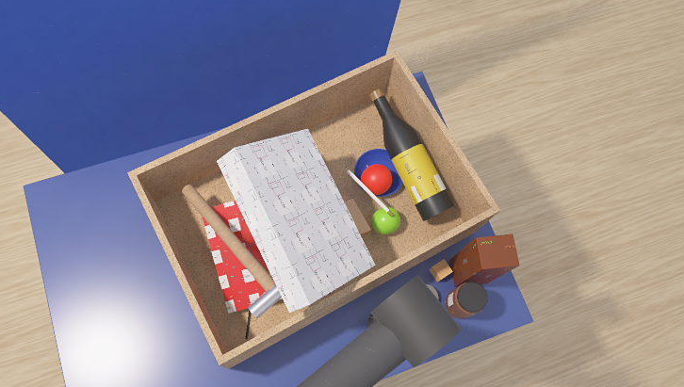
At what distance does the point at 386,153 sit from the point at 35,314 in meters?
1.350

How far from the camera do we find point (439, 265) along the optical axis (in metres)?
1.275

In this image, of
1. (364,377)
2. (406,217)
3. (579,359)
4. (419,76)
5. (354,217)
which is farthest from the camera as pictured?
(579,359)

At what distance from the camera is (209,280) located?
4.119 ft

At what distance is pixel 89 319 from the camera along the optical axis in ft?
3.985

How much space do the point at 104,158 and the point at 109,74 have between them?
43.0 cm

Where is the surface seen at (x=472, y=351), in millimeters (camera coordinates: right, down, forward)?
(441, 535, 2044)

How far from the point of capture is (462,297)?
1182mm

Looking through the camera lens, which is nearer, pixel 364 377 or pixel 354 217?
pixel 364 377

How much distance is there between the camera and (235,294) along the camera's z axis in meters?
1.214

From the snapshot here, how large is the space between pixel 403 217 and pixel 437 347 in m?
0.630

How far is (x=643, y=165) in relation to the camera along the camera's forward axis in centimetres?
231.7

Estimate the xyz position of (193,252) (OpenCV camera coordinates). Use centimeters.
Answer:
(-31.3, 12.5, 127.0)

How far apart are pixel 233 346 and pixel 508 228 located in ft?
4.230

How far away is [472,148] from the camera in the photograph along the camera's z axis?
2281 mm

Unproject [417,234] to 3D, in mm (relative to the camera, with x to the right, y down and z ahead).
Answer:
(166, 91, 1322)

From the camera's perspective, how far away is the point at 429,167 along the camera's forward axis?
4.189ft

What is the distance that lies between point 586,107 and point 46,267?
2003mm

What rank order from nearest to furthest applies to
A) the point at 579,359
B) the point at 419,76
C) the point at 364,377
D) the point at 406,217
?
the point at 364,377
the point at 406,217
the point at 419,76
the point at 579,359

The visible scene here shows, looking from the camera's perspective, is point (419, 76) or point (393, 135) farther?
point (419, 76)

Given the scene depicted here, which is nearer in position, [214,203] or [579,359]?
[214,203]

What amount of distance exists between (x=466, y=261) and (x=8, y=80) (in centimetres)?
100.6

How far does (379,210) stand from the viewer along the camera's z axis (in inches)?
50.46
